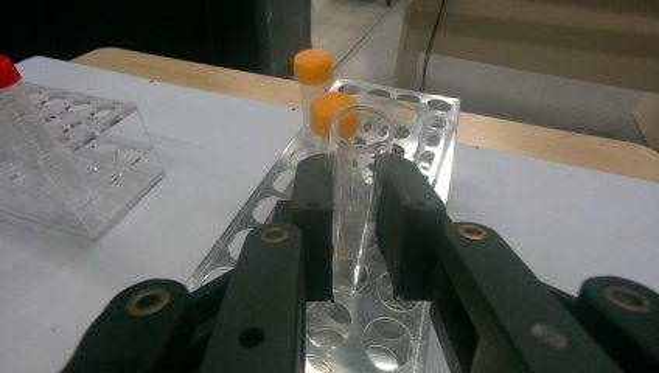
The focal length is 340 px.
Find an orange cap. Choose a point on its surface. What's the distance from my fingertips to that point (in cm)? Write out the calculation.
Where the fingertips would meet: at (355, 206), depth ≈ 11.2 cm
Orange cap: at (311, 61), depth ≈ 17.9 cm
Ahead = object depth − fingertip depth = 17.9 − 11.2 = 6.7 cm
Right of the fingertips ≈ -1.8 cm
Down from the fingertips ≈ -7.3 cm
Straight-line distance = √(ahead² + right² + down²) = √(6.7² + (-1.8)² + (-7.3)²) = 10.1 cm
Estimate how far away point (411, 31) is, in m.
1.385
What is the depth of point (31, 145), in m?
0.203
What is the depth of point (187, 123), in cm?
36.4
